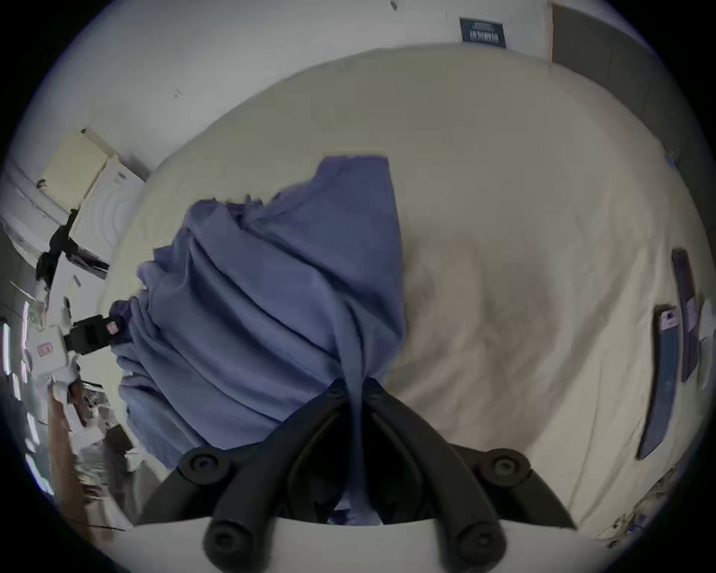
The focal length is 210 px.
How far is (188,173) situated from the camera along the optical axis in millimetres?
347

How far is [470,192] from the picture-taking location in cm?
26.5

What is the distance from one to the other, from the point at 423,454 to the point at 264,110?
0.57 meters

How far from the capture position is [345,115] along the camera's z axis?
297 millimetres

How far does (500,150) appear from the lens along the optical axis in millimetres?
280

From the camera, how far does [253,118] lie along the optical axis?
0.33 m

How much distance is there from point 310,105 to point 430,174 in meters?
0.27

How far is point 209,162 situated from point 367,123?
0.34 metres

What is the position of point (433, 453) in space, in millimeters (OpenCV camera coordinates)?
(24, 54, 52)

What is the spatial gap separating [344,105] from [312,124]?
0.257 feet

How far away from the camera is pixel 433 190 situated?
272 mm

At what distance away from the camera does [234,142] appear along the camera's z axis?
0.32 meters

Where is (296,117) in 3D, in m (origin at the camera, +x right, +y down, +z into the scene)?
(-0.114, -0.312, 0.298)

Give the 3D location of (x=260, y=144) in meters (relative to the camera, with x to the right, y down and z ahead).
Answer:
(-0.175, -0.257, 0.300)

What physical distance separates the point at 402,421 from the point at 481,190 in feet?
1.06

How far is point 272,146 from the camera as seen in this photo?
0.962 ft

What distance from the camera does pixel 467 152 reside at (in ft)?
0.92

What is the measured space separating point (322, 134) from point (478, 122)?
0.31m
